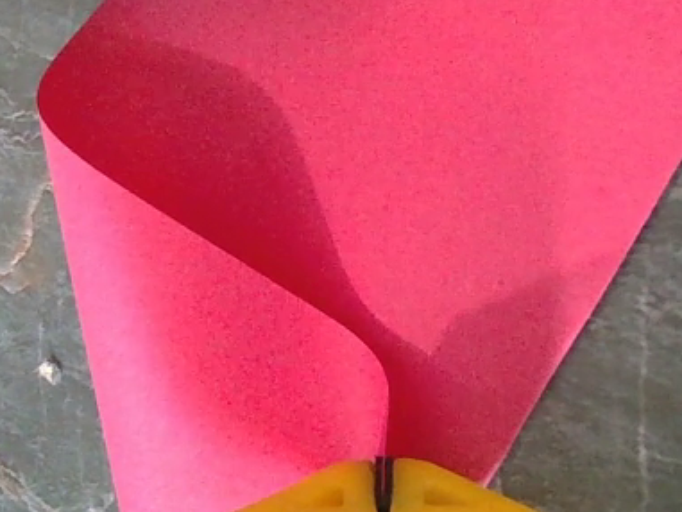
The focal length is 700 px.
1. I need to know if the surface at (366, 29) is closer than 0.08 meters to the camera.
no
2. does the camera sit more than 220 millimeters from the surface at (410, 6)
no
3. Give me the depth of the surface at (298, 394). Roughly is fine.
Approximately 10 centimeters.
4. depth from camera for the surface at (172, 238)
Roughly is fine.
The camera is 12 centimeters from the surface at (172, 238).
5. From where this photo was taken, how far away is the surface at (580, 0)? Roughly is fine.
That's 8 centimeters.
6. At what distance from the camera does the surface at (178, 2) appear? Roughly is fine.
It's 12 centimeters away.
